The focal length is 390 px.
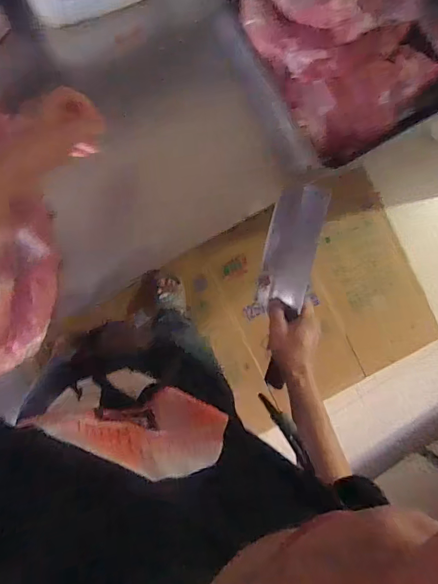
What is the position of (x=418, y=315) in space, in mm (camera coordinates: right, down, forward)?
(708, 72, 1479)

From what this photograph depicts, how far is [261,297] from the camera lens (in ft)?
2.02

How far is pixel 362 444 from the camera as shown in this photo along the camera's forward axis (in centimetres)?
158.8

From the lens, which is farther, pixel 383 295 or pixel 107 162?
pixel 383 295

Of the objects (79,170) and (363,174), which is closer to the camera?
(79,170)

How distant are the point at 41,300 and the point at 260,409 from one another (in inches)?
39.14

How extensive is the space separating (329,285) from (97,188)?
1029 millimetres

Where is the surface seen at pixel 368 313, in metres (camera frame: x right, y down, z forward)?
(0.529, 0.066, 1.467)

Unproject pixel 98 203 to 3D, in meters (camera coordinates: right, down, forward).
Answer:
(-0.204, -0.151, 0.639)

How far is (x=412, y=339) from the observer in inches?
58.76

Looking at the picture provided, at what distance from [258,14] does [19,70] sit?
1.275 feet

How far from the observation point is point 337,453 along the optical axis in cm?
51.1

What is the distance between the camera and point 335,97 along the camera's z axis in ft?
1.92

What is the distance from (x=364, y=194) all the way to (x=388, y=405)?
2.549ft

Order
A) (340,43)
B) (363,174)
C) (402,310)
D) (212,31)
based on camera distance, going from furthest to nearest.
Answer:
1. (402,310)
2. (363,174)
3. (212,31)
4. (340,43)

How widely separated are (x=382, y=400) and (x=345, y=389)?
136 millimetres

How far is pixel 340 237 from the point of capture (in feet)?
4.63

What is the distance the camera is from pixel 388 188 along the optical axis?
1745mm

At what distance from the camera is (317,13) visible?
537 millimetres

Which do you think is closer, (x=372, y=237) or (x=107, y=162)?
(x=107, y=162)

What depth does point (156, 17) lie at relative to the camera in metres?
0.60

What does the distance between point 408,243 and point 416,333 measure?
0.49 m

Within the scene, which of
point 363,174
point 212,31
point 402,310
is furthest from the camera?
point 402,310
